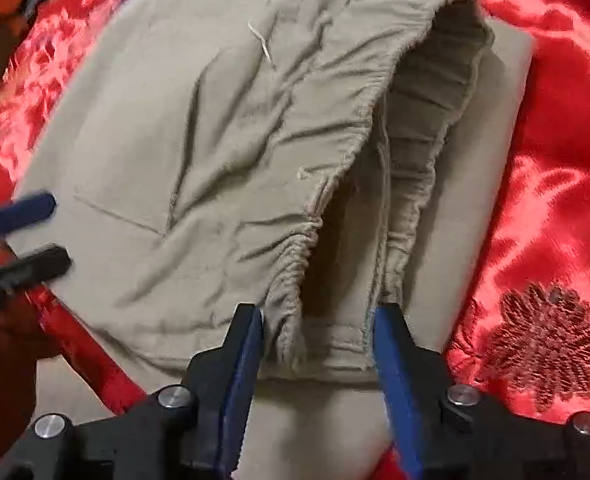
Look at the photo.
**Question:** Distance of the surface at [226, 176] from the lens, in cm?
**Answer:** 16.6 cm

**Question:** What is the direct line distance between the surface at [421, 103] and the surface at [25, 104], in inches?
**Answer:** 21.4 in

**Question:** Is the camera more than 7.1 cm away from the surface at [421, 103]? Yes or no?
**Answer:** yes

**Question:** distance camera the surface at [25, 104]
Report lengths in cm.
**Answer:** 47.4 cm

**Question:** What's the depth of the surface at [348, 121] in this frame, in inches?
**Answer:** 5.2 in

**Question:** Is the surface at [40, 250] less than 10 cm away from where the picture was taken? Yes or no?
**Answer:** no

